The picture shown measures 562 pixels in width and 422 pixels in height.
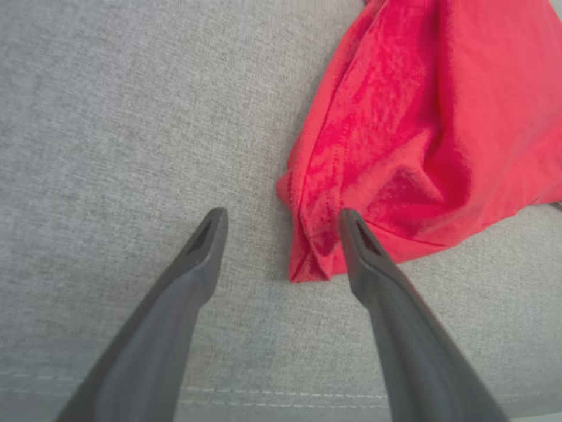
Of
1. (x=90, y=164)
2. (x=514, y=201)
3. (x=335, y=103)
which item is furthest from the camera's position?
(x=514, y=201)

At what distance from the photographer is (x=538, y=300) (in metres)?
0.20

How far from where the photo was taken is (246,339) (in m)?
0.12

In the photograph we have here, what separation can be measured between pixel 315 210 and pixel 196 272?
61 millimetres

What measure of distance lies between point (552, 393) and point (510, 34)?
0.26 meters

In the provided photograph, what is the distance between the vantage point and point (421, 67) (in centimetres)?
14.4

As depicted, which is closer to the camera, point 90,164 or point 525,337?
point 90,164

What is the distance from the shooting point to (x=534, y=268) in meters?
0.21

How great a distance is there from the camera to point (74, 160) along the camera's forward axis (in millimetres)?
97

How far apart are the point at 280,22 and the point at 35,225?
147 millimetres

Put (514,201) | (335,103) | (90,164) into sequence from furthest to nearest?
(514,201) → (335,103) → (90,164)

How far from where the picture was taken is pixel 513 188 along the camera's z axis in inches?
7.04

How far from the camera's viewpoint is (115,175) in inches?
4.02

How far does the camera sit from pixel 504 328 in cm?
18.6

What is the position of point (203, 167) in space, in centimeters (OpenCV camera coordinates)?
(-3.2, -1.8, 11.6)

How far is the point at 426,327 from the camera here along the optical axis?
2.58 inches

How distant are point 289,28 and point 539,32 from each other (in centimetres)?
16.2

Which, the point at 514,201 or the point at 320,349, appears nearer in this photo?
the point at 320,349

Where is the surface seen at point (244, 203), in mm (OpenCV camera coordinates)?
(-15, -3, 122)

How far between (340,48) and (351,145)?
0.05 meters

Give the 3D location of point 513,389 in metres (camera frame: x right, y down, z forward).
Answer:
(0.155, 0.119, 0.189)

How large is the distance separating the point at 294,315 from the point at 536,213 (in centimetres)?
22.0
